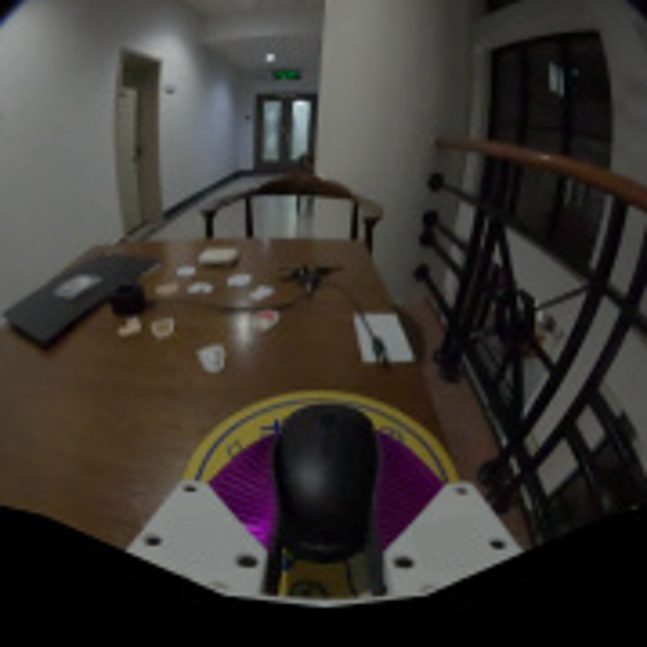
Euclidean the spot at pixel (222, 200)–the spot at pixel (251, 222) (m) = 0.26
the spot at pixel (356, 99) depth (m) = 1.25
distant one of the spot at pixel (309, 218), the spot at pixel (251, 222) = spot at pixel (309, 218)
depth to the spot at pixel (121, 153) (m) = 2.53
range to the spot at pixel (99, 319) (m) = 0.39
farthest of the spot at pixel (222, 200) and the spot at pixel (327, 366) = spot at pixel (222, 200)
